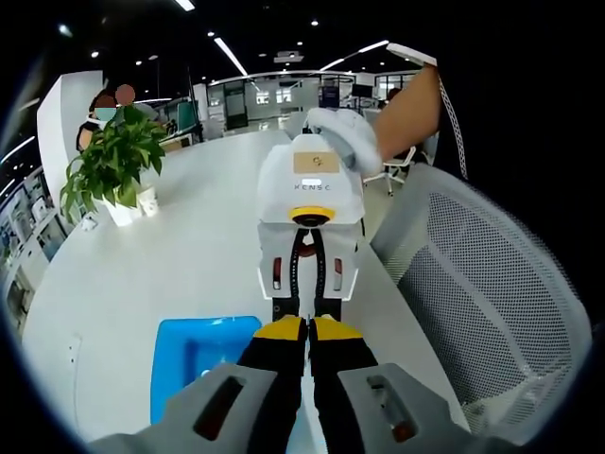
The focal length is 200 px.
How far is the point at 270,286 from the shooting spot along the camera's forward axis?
6.22 inches

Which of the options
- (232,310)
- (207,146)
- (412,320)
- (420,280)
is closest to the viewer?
(412,320)

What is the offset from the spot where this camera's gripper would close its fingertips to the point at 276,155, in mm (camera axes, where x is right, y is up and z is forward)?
(-21, 103, 2)

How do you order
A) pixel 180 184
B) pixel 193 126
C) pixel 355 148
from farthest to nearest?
1. pixel 193 126
2. pixel 180 184
3. pixel 355 148

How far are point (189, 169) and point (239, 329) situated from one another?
830 mm

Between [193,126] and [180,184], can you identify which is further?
[193,126]

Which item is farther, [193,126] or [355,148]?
[193,126]

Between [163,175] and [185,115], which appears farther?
[185,115]

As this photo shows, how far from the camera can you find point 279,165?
111 mm

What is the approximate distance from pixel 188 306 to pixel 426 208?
378mm

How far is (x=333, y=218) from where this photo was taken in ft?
0.402

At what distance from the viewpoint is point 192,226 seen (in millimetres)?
397

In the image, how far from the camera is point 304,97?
4.652 meters

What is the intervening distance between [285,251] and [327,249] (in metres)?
0.036

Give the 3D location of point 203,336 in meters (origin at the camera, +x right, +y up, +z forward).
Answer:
(-0.114, -0.124, 0.178)

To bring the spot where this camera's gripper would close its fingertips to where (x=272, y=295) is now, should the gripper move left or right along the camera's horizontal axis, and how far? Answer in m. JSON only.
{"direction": "left", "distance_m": 0.030}

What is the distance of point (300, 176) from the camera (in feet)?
0.349

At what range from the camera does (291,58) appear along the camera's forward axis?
3.886 m

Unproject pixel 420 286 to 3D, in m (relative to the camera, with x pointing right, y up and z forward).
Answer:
(0.175, -0.090, 0.256)

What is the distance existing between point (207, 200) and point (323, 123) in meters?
0.467

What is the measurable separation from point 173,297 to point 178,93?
5.541ft

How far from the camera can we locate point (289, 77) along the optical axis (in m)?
4.331

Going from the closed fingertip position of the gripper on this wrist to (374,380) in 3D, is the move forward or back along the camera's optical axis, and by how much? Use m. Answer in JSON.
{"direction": "back", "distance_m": 0.068}

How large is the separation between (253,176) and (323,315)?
0.547 meters

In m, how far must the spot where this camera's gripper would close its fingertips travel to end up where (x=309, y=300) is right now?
0.138

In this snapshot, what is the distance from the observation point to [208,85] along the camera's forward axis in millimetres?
4039

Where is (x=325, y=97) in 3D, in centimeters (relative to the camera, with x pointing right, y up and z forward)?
(57.4, 357.5, 466.5)
